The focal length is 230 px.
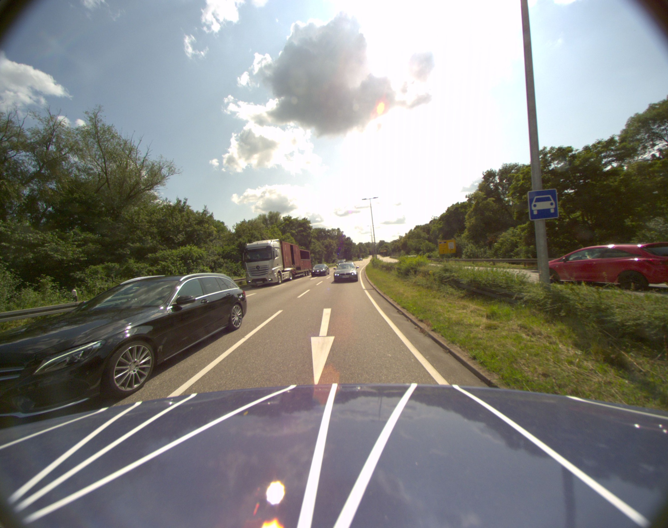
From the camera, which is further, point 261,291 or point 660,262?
point 261,291

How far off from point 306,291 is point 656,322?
1269 cm

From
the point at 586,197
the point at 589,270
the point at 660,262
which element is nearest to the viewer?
the point at 660,262

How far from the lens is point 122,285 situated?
52.2 feet

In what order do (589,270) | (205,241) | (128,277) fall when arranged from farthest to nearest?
(205,241), (128,277), (589,270)

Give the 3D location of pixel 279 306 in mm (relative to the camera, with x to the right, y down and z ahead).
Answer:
(-2306, 1624, 9684)

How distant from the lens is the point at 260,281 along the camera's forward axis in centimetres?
1891

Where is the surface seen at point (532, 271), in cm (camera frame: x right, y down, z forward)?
(1501, 34, 1789)

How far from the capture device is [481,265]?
2509 centimetres

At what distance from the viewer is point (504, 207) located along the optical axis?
1662 inches

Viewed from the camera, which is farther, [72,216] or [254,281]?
[72,216]

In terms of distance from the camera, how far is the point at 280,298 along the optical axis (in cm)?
1176

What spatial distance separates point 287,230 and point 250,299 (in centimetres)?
4588

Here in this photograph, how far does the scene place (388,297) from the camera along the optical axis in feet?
31.4

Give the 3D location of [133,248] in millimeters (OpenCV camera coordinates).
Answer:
(-16796, -1530, 19527)

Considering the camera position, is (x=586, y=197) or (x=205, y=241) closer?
(x=586, y=197)

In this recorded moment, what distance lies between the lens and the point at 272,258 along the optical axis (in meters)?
19.0

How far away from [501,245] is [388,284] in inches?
875

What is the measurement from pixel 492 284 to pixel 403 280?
682 cm

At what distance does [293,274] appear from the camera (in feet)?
83.1

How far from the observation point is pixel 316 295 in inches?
478

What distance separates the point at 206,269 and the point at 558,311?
23784 mm

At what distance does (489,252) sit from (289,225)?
4379cm
